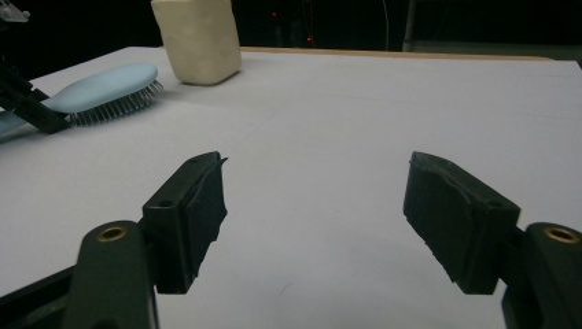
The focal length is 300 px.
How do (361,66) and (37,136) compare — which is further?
(361,66)

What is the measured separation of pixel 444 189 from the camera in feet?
0.264

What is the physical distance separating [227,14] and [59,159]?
257 millimetres

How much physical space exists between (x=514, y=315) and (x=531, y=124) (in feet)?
0.821

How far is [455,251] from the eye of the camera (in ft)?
0.254

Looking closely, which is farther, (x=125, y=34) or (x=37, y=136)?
(x=125, y=34)

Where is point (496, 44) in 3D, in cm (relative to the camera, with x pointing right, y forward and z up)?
(95.7, 137.7, 55.8)

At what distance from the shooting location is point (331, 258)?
0.163 metres

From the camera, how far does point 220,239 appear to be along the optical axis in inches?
7.18

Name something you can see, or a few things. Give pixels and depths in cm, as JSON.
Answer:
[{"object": "brush", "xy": [103, 87], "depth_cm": 33.6}]

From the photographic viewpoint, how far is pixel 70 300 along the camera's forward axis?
1.95 inches

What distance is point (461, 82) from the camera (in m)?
0.330

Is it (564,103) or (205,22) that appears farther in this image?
(205,22)

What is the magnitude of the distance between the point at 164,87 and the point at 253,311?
374mm

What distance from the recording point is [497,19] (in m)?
1.343

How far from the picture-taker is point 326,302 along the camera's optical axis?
0.143m

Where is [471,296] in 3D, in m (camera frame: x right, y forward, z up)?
(0.085, 0.138, -0.062)

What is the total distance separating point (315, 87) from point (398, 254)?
0.828 ft
